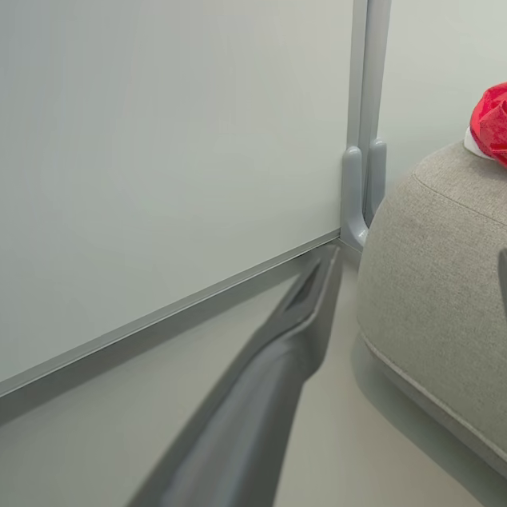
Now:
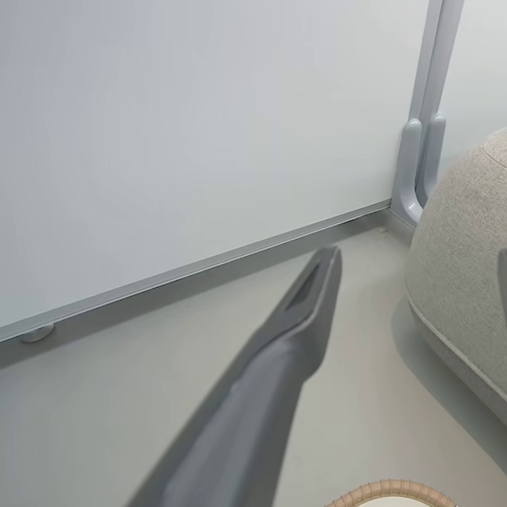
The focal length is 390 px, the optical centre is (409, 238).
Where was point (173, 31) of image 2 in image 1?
[75, 86]
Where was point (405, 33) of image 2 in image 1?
[330, 63]
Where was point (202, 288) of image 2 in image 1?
[145, 347]
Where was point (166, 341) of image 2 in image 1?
[107, 411]
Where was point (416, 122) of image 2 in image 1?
[355, 150]
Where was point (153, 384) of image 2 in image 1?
[94, 461]
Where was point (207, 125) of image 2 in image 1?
[126, 178]
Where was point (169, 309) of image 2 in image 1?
[109, 374]
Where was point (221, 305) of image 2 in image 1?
[167, 363]
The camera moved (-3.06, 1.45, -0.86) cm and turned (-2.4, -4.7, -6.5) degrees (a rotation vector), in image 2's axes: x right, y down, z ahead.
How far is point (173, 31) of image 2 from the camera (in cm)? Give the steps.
Same point in image 1: (75, 86)
Lens distortion: too large to triangulate
Estimated depth: about 37.2 cm
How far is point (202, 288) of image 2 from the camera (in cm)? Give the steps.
Same point in image 1: (145, 347)
Lens distortion: too large to triangulate
Estimated depth: about 59.1 cm
